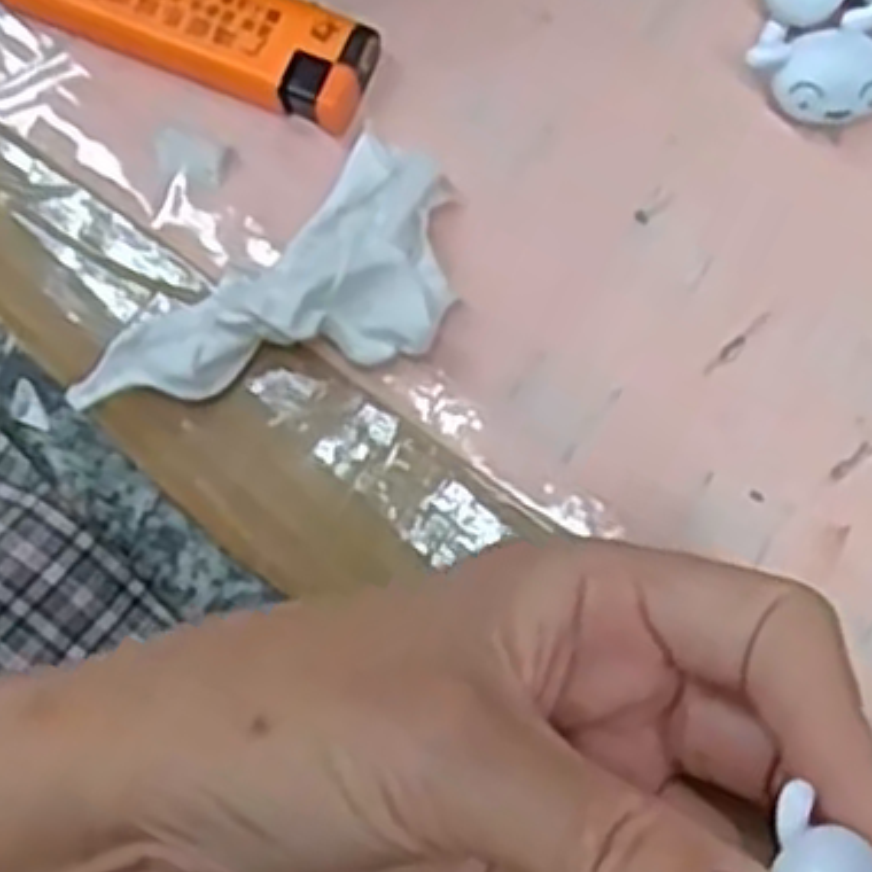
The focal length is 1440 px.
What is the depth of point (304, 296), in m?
0.276
